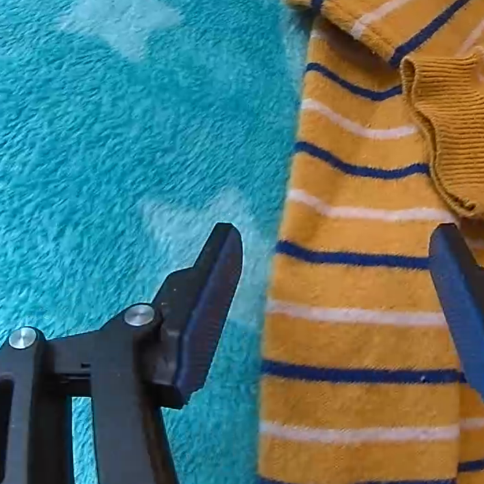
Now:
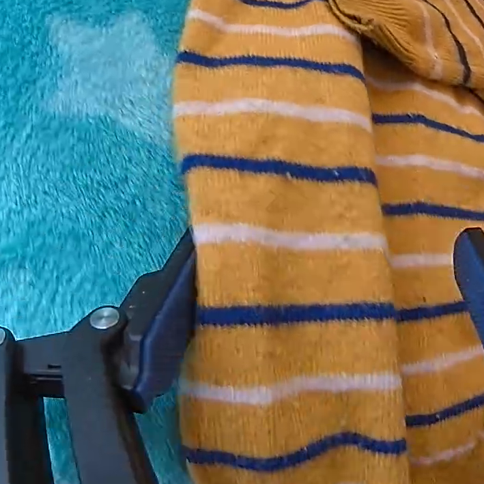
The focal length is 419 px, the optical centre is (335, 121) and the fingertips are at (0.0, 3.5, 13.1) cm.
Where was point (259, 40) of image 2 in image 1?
[358, 228]
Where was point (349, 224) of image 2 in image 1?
[428, 420]
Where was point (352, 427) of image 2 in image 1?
out of view
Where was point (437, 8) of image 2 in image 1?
out of view
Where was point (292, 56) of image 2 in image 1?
[390, 252]
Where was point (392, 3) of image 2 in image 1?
out of view
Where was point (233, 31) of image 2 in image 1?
[333, 215]
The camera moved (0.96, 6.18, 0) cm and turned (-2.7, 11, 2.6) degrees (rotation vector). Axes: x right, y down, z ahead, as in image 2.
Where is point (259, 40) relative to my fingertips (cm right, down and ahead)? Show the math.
Match in image 1: (358, 228)
Lens distortion: small
Without the rotation = (358, 228) rotated by (2.7, -11, -2.6) degrees = (282, 208)
Disparity in y = 208 - 40 = 168 px
Pixels from centre = 208 - 121 = 87 px
Depth = (focal length · move down - pixels from centre · move ahead) / disparity = (419 · 6.18 - 87 · 0) / 168 = (2589.42 - 0) / 168 = 2589.42 / 168 = 15.4 cm
Right of the camera ≈ -2.9 cm
Down from the camera ≈ -3.1 cm
From the fingertips = (right, down, depth) - fingertips = (-2.9, -3.1, 15.4) - (0.0, 3.5, 13.1) = (-2.9, -6.6, 2.3) cm
Between the fingers? no
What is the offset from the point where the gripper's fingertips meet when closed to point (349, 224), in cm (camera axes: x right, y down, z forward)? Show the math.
Match in image 1: (428, 420)
Lens distortion: too large to triangulate
Depth by eye ≈ 11.9 cm
Right of the camera = (x - centre x) · depth / focal length = (349 - 335) · 11.9 / 419 = 0.4 cm
Down from the camera = (y - centre y) · depth / focal length = (224 - 121) · 11.9 / 419 = 2.9 cm
From the fingertips = (right, down, depth) - fingertips = (0.4, 2.9, 11.9) - (0.0, 3.5, 13.1) = (0.4, -0.6, -1.2) cm
Between the fingers? yes
